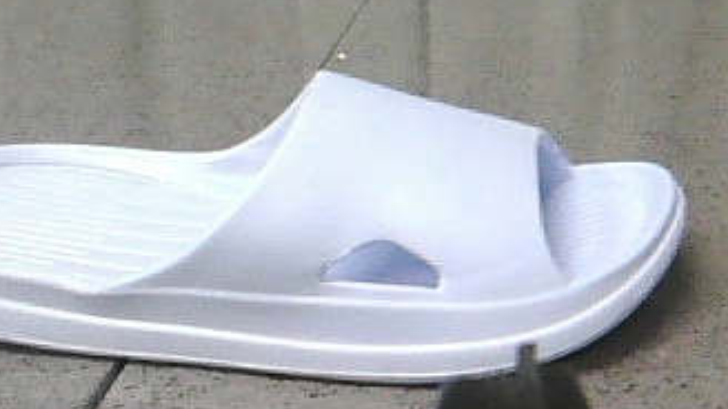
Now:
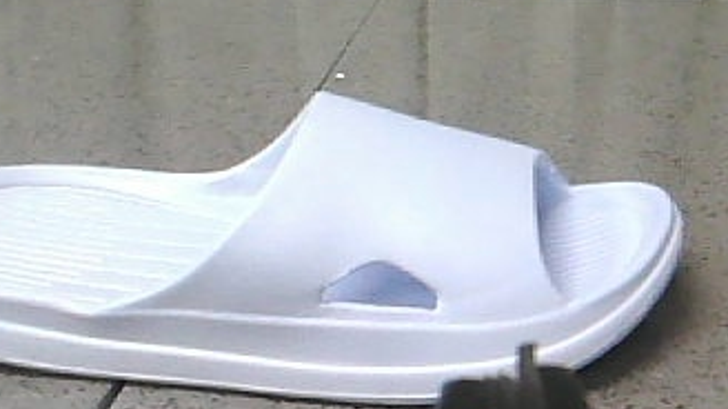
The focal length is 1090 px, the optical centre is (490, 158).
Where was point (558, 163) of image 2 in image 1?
[561, 143]
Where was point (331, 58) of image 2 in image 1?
[333, 38]
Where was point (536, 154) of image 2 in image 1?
[538, 134]
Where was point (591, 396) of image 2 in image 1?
[593, 379]
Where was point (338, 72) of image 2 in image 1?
[340, 52]
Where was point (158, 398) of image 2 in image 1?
[160, 377]
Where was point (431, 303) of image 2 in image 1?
[434, 282]
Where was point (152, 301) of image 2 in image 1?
[152, 280]
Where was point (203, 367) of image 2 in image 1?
[205, 346]
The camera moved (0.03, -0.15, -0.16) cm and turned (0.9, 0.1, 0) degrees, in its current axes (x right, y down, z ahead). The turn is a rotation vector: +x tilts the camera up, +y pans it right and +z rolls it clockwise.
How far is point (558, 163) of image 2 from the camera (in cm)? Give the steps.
Match in image 1: (561, 143)
Lens distortion: small
Corrected for the turn = (561, 143) rotated by (-0.9, -0.1, 0) degrees = (559, 160)
Disparity in y = 160 − 163 = -3 px, too small to triangulate
Estimated depth ≈ 46.0 cm
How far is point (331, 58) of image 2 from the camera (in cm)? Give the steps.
Match in image 1: (333, 38)
Lens distortion: small
Corrected for the turn = (333, 38) rotated by (-0.9, -0.1, 0) degrees = (331, 55)
Disparity in y = 55 − 58 = -3 px, too small to triangulate
Estimated depth ≈ 59.3 cm
